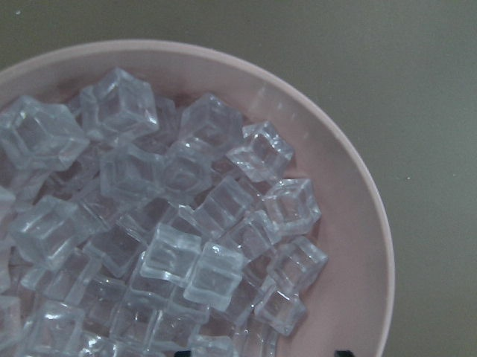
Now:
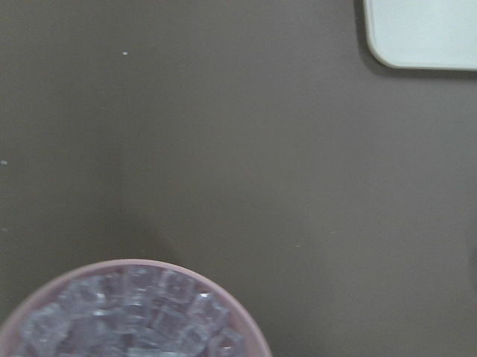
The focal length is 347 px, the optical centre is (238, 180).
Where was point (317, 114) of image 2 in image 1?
out of view
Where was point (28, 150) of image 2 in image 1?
out of view
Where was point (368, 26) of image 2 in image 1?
out of view
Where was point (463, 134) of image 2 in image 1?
out of view
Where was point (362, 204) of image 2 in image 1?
out of view
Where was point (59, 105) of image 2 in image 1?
out of view
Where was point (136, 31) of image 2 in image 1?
out of view
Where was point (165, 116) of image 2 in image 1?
out of view
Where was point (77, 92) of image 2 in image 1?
out of view
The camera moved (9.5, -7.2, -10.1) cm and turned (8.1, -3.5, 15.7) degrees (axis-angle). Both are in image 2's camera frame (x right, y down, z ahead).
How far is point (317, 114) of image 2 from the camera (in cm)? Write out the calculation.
Match in image 1: out of view, so can't triangulate
Depth ≈ 37.5 cm
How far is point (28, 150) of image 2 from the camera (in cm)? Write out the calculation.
Match in image 1: out of view, so can't triangulate
Depth ≈ 32.1 cm
